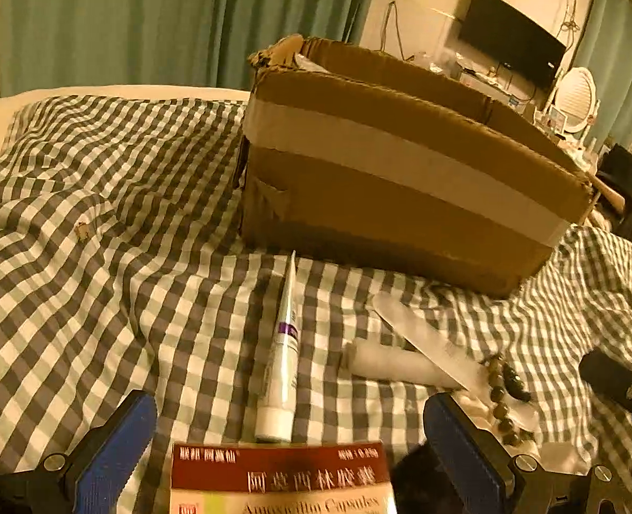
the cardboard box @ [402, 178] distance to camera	7.8 in
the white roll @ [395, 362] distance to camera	7.9 in
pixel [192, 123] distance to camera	14.9 in
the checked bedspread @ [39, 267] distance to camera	5.9 in
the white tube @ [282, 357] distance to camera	6.7 in
